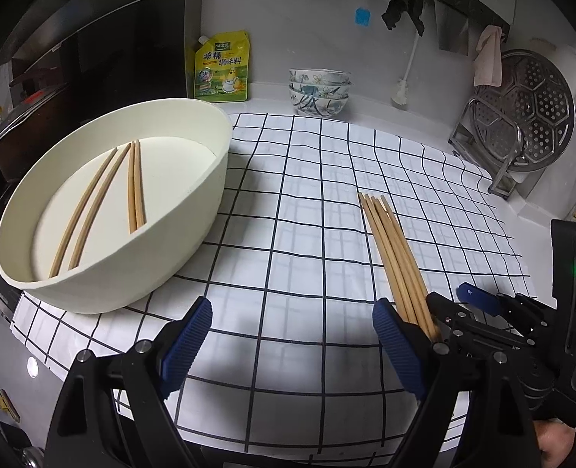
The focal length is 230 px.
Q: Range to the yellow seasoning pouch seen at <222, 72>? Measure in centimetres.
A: approx. 41.1 centimetres
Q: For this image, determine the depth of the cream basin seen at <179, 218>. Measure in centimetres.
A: approx. 13.1 centimetres
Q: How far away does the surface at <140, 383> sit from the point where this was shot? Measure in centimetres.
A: approx. 5.0 centimetres
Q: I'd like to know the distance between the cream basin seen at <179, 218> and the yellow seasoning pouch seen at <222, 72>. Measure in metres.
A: approx. 0.455 metres
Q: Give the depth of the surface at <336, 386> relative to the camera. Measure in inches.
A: approx. 5.2 inches
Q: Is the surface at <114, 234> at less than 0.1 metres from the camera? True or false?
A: false
